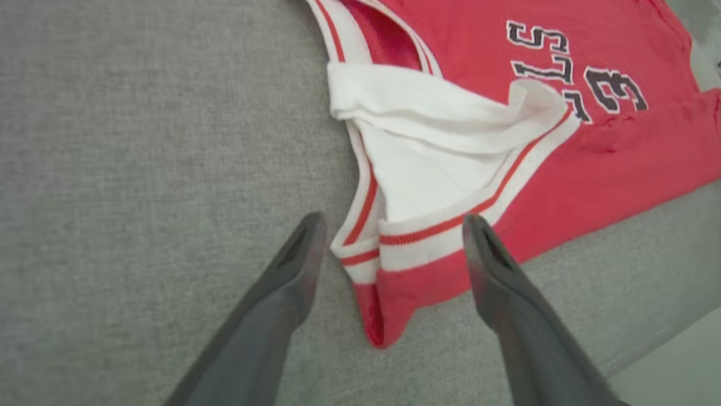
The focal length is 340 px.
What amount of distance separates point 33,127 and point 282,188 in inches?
3.37

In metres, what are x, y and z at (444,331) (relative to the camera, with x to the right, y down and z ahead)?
(0.038, 0.059, 0.151)

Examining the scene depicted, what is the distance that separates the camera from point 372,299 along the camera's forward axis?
136mm

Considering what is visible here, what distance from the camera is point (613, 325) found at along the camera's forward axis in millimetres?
197

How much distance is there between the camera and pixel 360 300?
0.136 metres

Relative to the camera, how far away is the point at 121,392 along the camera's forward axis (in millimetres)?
108

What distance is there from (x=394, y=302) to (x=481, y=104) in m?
0.109

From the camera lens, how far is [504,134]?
6.95 inches

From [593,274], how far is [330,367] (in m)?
0.168

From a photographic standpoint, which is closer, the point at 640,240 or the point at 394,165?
the point at 394,165

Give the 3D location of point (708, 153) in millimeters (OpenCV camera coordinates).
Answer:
(329, -47, 288)

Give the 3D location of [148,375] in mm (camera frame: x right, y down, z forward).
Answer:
(-68, 56, 111)

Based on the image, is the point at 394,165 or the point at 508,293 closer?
the point at 508,293

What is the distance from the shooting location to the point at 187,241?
125mm

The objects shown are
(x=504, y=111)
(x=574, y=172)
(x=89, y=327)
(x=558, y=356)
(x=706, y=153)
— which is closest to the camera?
(x=558, y=356)

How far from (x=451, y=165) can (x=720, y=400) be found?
1.070 m

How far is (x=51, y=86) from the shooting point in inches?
4.89

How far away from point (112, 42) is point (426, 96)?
13.3 cm

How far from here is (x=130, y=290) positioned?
11.5cm

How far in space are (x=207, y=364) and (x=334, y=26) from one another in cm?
15.4

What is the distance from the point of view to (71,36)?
132mm

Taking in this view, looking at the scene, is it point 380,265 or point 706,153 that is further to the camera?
point 706,153

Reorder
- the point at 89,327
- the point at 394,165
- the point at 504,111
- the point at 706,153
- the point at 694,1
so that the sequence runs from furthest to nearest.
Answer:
the point at 694,1 > the point at 706,153 > the point at 504,111 > the point at 394,165 > the point at 89,327
